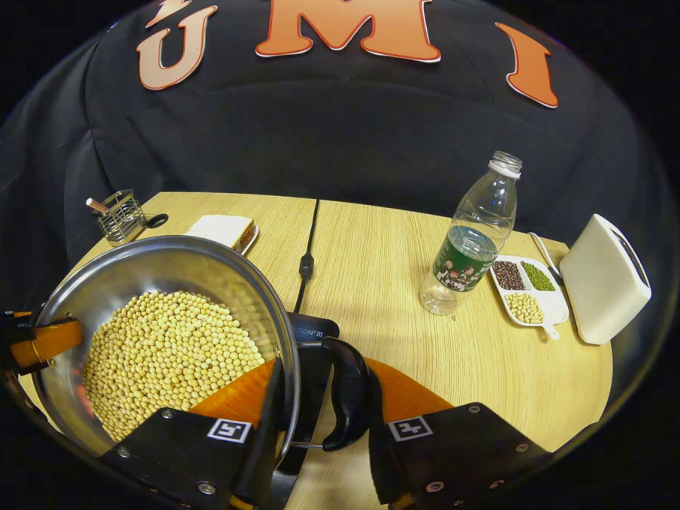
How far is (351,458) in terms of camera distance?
0.158 m

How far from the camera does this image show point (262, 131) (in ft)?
1.624

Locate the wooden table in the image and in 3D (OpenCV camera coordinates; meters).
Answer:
(390,281), at (0.077, 0.043, 0.367)

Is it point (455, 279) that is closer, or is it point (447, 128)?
point (455, 279)

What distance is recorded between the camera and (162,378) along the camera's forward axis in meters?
0.140

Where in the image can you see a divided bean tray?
(530, 291)

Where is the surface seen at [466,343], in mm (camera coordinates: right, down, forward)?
(172, 128, 280)

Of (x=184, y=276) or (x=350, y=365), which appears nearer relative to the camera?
(x=350, y=365)

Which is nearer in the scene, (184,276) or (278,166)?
(184,276)

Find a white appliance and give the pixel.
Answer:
[604, 281]

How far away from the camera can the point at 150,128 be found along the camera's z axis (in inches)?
17.66

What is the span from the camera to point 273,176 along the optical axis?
0.590 m

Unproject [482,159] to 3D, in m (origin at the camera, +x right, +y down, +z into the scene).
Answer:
(0.334, -0.254, 0.466)

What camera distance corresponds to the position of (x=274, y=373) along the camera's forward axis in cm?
10.9

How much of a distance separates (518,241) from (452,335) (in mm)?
381

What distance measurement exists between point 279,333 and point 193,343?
0.107 metres

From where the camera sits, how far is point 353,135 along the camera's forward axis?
0.486 meters

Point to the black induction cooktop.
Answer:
(315,333)

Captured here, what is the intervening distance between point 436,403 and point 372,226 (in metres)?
0.430

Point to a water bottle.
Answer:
(472, 236)

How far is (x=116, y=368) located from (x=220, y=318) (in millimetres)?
124

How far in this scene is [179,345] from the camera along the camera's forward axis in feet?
0.548
